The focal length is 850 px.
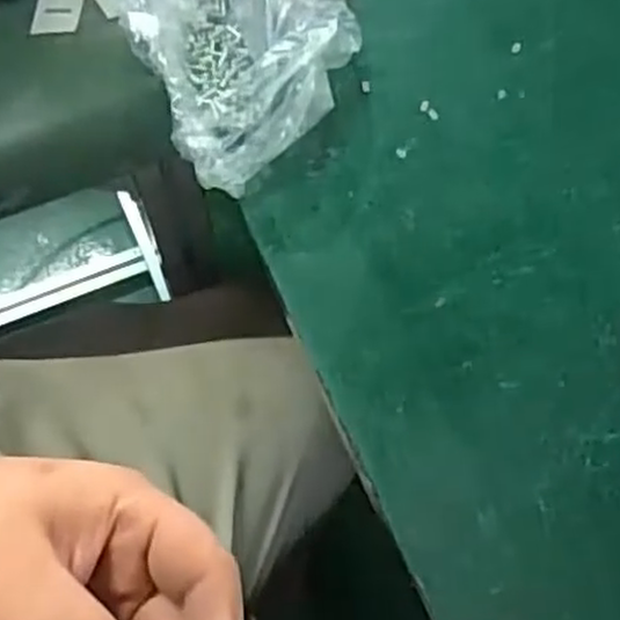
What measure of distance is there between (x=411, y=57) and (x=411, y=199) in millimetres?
92

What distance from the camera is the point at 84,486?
0.804 ft

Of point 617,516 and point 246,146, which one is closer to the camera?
point 617,516

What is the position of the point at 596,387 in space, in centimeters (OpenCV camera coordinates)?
(12.1, 3.3, 36.8)

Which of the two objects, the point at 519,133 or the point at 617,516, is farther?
the point at 519,133

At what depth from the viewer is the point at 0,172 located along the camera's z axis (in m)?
0.433

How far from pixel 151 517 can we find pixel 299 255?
184mm

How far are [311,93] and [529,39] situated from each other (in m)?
0.123

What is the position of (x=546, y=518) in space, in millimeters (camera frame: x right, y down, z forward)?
(94, 84, 341)

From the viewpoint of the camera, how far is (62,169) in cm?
43.6

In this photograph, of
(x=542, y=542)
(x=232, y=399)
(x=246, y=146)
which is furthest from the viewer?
(x=232, y=399)

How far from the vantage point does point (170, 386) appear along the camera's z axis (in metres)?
0.529

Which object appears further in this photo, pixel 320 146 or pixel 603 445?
pixel 320 146

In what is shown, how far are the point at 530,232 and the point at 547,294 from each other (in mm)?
36

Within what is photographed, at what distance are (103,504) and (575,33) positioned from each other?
1.178ft

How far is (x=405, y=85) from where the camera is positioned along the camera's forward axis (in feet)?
1.496

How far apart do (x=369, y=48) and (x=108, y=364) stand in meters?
0.241

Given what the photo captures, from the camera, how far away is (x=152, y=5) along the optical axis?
0.434m

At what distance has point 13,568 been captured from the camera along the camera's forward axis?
22.1cm

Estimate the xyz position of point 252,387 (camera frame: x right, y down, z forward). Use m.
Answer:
(-0.037, 0.050, 0.541)

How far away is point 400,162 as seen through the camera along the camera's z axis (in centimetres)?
43.0

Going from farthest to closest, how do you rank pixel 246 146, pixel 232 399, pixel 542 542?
1. pixel 232 399
2. pixel 246 146
3. pixel 542 542

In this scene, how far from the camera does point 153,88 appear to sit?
0.442 meters
